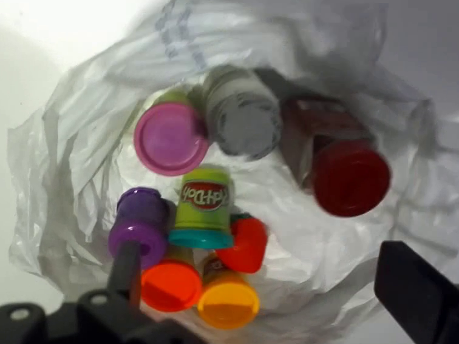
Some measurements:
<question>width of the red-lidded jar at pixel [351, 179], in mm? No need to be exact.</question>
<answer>51</answer>
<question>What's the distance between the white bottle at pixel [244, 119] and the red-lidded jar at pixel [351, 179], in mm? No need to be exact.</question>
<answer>69</answer>
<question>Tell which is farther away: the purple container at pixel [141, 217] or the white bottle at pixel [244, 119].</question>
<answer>purple container</answer>
